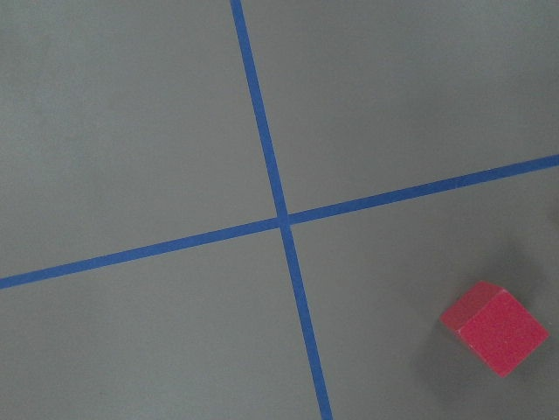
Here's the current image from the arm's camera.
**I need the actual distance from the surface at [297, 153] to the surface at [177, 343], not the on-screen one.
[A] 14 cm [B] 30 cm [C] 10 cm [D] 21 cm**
D

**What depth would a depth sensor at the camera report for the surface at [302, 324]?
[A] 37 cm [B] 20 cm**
A

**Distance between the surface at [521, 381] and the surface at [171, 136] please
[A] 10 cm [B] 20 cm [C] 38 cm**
C

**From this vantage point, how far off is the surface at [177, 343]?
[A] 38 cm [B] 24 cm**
A

